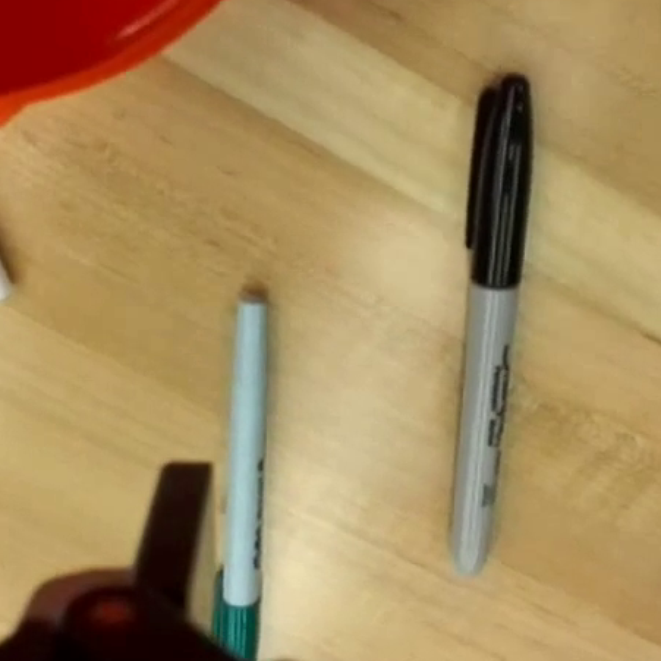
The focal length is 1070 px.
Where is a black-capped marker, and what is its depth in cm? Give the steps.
Pixel: (491, 331)
Opposite edges: (473, 574), (507, 74)
Size in pixels = √((507 - 473)² + (574 - 74)²) = 501 px
Actual size ≈ 13.5 cm
Depth = focal length × actual size / size in pixels = 1070 × 13.5 / 501 = 28.8 cm
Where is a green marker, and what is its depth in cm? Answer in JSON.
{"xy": [244, 449], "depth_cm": 28.6}
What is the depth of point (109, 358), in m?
0.290
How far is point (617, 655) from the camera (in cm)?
32.2
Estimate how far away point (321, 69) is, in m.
0.258
